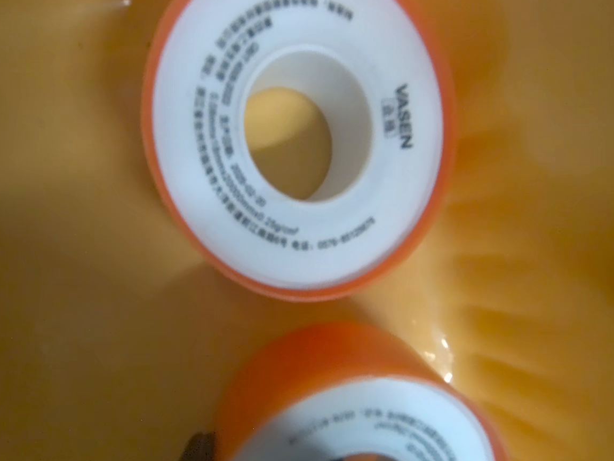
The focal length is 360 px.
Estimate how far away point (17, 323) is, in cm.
8.9
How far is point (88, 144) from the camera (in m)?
0.088
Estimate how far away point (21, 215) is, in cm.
8.7
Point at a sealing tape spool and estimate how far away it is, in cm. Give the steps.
Position in the image: (287, 14)
Edge pixels: (168, 208), (423, 26)
Size in the image = √((423 - 168)² + (208 - 26)²) = 313 px
Real size ≈ 6.6 cm
Distance from the camera = focal length × real size / size in the image = 360 × 6.6 / 313 = 7.6 cm
